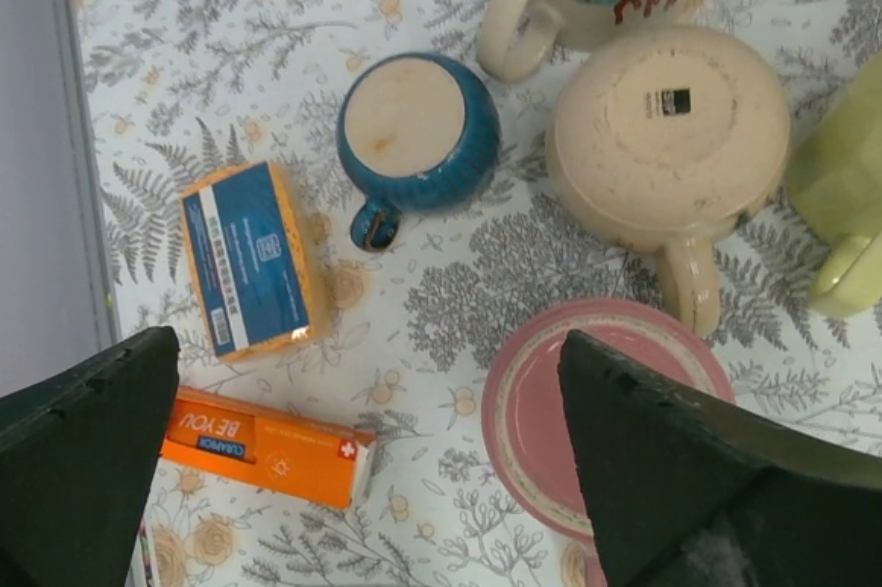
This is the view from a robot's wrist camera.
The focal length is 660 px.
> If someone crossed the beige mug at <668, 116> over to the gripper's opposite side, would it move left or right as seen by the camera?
Left.
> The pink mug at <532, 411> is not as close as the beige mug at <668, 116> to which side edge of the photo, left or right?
Right.
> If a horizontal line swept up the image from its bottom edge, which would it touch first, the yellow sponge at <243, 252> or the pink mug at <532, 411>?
The pink mug.
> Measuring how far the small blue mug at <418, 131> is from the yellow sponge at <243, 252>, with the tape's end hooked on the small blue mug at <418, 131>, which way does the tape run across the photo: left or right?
Left.
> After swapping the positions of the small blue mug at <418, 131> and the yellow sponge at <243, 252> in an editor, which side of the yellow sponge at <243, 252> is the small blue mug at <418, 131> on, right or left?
Left.
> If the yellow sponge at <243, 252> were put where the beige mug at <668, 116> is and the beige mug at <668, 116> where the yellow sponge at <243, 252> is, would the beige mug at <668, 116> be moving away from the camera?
Yes.
